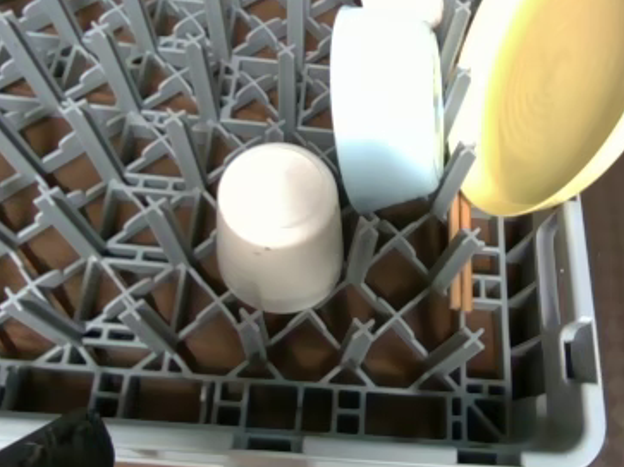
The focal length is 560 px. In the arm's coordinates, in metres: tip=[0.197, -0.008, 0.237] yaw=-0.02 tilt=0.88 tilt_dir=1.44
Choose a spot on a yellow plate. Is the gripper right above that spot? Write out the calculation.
Yellow plate: pixel (573, 38)
Going straight down, the gripper lands at: (311, 465)
Error right in the image ≈ 0.136 m
Error up in the image ≈ 0.223 m
Image right, in the arm's axes = (cos(yaw), sin(yaw)) = (cos(-0.02), sin(-0.02)) = (1.000, -0.020)
Image up, in the arm's axes = (-sin(yaw), cos(yaw)) = (0.020, 1.000)
Move = error right × image right + error up × image up = 0.136 × (1.000, -0.020) + 0.223 × (0.020, 1.000) = (0.140, 0.220) m
Target = tip + move = (0.197, -0.008) + (0.140, 0.220) = (0.337, 0.212) m
Distance to move = √(0.140² + 0.220²) = 0.261 m
Lined up (within 0.02 m)? 0.261 ≥ 0.02, so no
